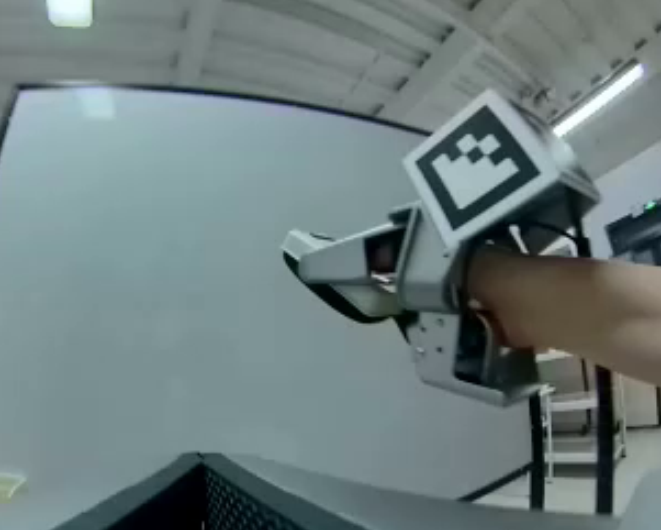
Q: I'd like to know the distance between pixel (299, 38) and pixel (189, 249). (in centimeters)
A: roughly 178.9 centimeters
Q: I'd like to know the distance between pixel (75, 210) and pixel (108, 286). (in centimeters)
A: roughly 14.7 centimeters
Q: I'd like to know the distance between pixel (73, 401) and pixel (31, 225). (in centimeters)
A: roughly 28.9 centimeters
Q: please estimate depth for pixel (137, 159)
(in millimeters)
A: It's about 496 millimeters away.
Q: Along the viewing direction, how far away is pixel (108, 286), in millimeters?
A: 407 millimeters, roughly.
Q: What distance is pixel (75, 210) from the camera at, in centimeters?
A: Its depth is about 41.5 centimeters.
